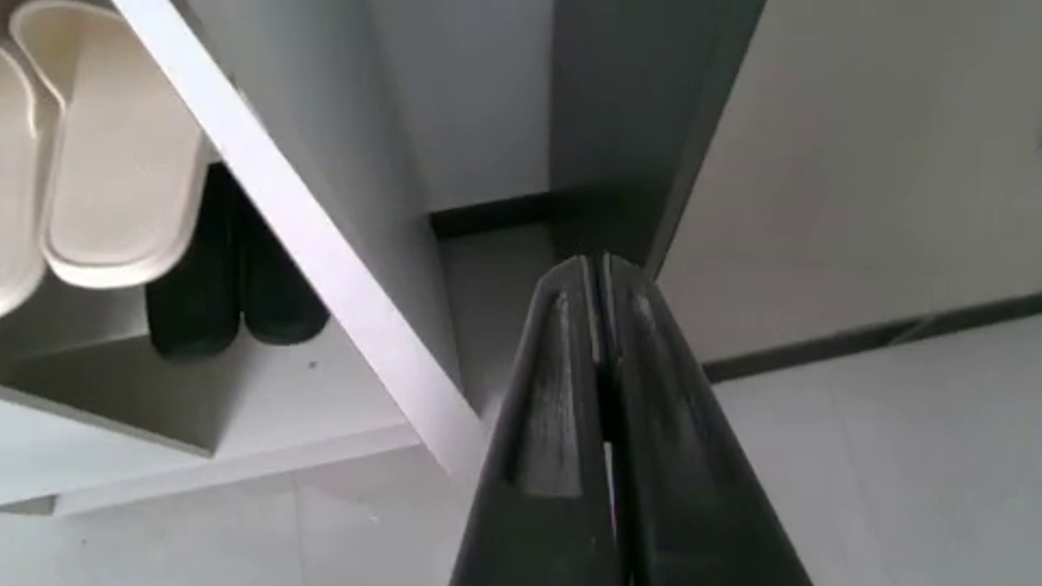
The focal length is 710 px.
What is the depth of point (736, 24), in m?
0.264
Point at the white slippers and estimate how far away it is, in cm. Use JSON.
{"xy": [104, 148], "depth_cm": 37.6}
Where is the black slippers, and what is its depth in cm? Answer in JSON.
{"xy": [238, 286], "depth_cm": 61.7}
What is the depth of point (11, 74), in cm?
37.1
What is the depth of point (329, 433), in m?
0.825
